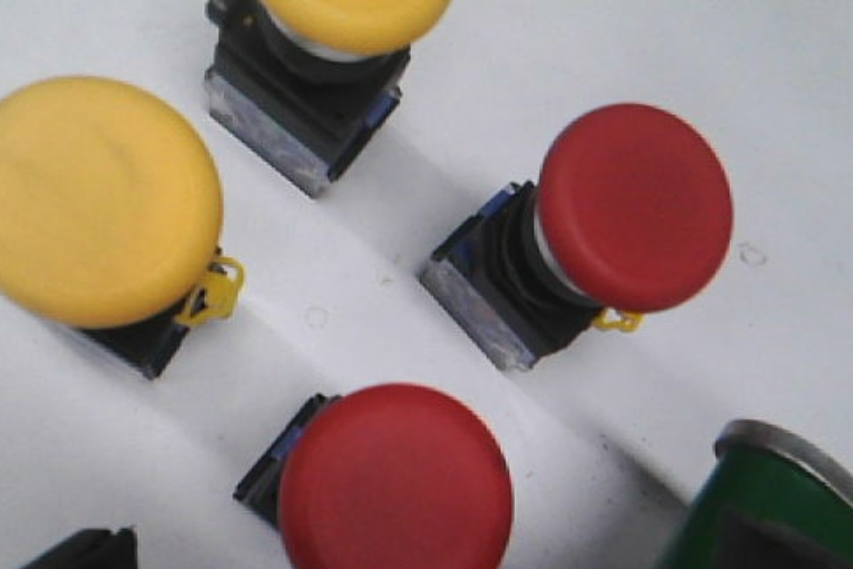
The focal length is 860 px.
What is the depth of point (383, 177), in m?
0.22
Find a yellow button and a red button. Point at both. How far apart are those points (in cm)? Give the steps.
Yellow button: pixel (85, 184), depth ≈ 12.9 cm
Red button: pixel (395, 485), depth ≈ 13.6 cm
Gap across the image ≈ 6.5 cm
Depth gap = 13.6 − 12.9 = 0.7 cm
Distance = √(gap across the image² + depth gap²) = √(6.5² + 0.7²) = 6.5 cm
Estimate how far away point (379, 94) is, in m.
0.18
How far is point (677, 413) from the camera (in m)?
0.24
